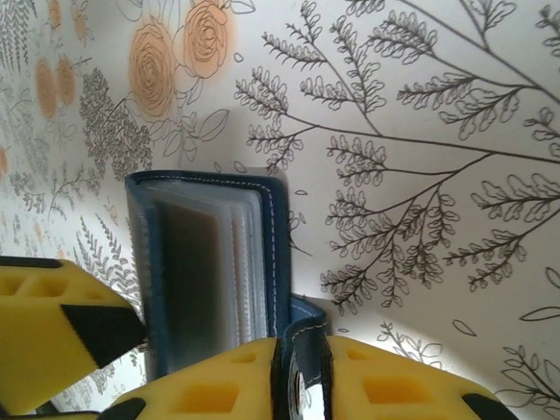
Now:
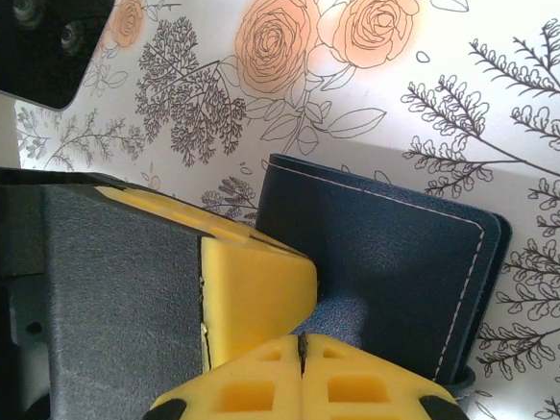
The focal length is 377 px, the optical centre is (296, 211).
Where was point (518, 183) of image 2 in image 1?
[318, 145]
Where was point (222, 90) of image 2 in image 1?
[132, 122]
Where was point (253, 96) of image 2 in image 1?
[150, 122]
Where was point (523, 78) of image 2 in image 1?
[300, 55]
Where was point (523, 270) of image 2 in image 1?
[340, 218]
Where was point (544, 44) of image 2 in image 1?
[305, 24]
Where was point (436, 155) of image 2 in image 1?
[265, 137]
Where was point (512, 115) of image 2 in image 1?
[301, 89]
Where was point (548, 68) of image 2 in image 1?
[313, 43]
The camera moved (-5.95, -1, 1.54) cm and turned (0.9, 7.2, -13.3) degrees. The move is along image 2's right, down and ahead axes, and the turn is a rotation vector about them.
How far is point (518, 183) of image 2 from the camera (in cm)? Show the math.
In image 1: (318, 145)
Lens distortion: small
Without the rotation = (318, 145) rotated by (-0.9, -7.2, 13.3) degrees = (285, 152)
Parallax in x = 285 - 518 = -233 px
Pixels from centre = 285 - 296 = -11 px
Depth = (focal length * move right - pixels from centre * move ahead) / parallax = (377 * (-5.95) - (-11) * 1.54) / (-233) = (-2243.15 - (-16.94)) / (-233) = -2226.21 / (-233) = 9.6 cm
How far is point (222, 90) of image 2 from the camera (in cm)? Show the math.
In image 1: (132, 122)
Lens distortion: small
Without the rotation = (132, 122) rotated by (-0.9, -7.2, 13.3) degrees = (100, 80)
Parallax in x = 100 - 222 = -122 px
Pixels from centre = 100 - 296 = -196 px
Depth = (focal length * move right - pixels from centre * move ahead) / parallax = (377 * (-5.95) - (-196) * 1.54) / (-122) = (-2243.15 - (-301.84)) / (-122) = -1941.31 / (-122) = 15.9 cm
